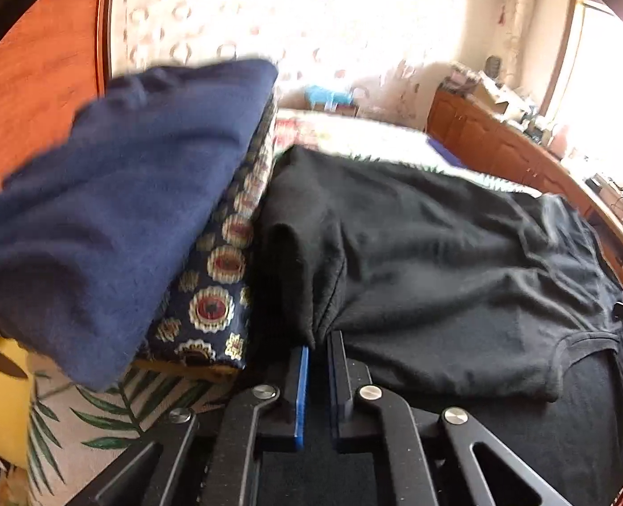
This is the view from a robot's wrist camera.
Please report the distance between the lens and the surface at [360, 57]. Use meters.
1.504 m
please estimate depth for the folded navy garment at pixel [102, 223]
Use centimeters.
6.5 cm
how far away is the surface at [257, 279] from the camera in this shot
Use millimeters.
113 mm
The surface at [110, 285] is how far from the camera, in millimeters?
59 mm
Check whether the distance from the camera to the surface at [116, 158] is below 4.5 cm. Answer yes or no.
no
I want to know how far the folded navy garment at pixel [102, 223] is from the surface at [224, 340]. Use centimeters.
5.4 cm
